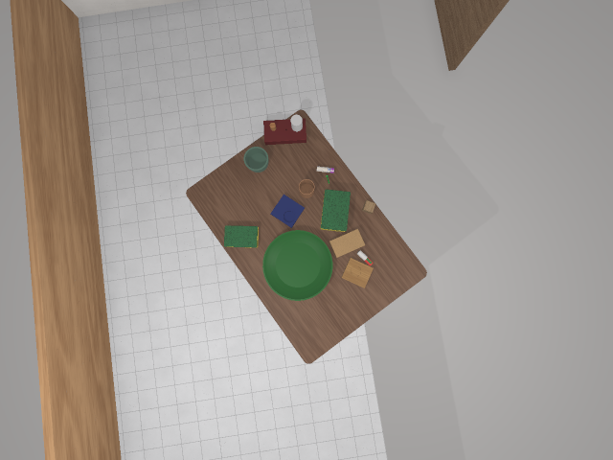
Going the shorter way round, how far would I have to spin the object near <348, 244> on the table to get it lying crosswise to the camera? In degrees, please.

24

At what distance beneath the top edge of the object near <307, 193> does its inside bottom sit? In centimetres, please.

4.7

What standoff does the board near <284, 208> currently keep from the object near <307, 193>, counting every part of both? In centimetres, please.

2.4

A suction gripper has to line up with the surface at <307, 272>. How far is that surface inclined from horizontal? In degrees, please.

0

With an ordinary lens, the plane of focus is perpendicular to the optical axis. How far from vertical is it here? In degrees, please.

85

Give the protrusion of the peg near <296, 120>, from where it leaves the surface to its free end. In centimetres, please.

3.9

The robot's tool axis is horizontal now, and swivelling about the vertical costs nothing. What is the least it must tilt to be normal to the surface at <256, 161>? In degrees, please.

89

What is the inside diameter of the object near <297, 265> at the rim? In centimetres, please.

18.5

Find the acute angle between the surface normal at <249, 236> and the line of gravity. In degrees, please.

0

